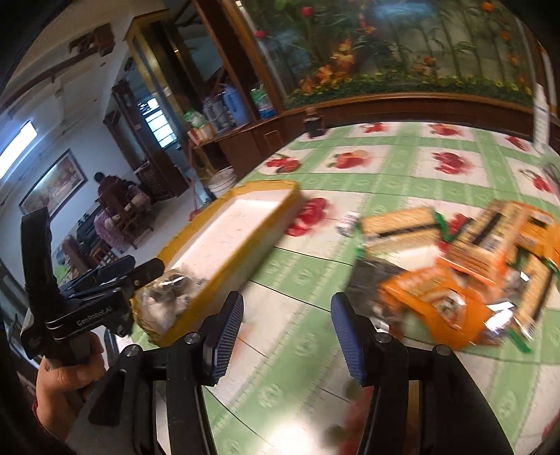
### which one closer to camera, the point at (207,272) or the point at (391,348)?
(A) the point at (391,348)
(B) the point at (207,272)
A

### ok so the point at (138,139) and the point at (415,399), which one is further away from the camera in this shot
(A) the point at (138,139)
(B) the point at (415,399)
A

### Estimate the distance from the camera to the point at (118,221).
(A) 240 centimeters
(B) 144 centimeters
A

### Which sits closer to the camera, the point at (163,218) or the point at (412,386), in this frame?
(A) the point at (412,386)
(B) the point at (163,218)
A

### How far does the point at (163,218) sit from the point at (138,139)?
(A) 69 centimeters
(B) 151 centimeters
B

